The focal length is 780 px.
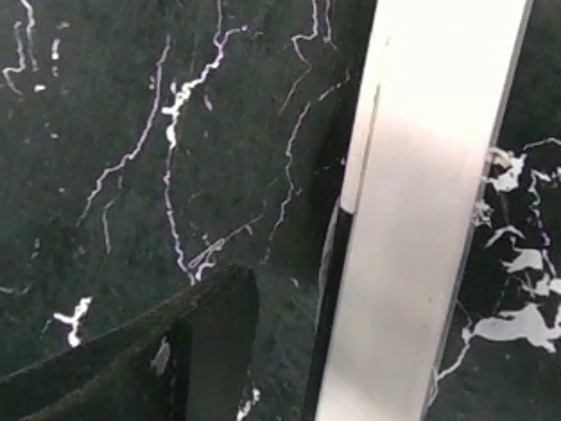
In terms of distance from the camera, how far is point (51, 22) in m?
0.19

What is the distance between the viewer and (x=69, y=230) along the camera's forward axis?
0.21 meters

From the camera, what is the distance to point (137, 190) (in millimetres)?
196

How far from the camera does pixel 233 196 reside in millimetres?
187

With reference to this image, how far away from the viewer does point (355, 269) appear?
0.495 ft

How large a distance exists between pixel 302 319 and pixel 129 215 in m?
0.05

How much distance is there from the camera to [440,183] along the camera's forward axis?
138 millimetres

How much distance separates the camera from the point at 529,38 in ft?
0.49

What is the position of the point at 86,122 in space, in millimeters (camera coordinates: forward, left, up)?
(193, 43, 21)

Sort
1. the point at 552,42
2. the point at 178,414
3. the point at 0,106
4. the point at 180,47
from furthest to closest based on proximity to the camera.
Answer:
the point at 0,106, the point at 180,47, the point at 552,42, the point at 178,414

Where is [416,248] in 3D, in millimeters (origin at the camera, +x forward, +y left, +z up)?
(145, -26, -7)

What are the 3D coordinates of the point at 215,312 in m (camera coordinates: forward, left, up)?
(0.131, 0.010, -0.016)

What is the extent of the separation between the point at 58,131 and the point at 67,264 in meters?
0.04

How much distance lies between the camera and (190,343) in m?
0.12

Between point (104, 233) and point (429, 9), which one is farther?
point (104, 233)

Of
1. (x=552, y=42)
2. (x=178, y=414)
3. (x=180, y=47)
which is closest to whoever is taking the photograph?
(x=178, y=414)

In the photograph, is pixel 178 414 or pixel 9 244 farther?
pixel 9 244

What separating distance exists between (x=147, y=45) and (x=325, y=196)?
5.1cm

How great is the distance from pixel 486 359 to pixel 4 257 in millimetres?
124

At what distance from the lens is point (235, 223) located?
0.622 ft

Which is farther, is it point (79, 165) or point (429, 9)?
point (79, 165)

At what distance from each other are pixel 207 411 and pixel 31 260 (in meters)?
0.10
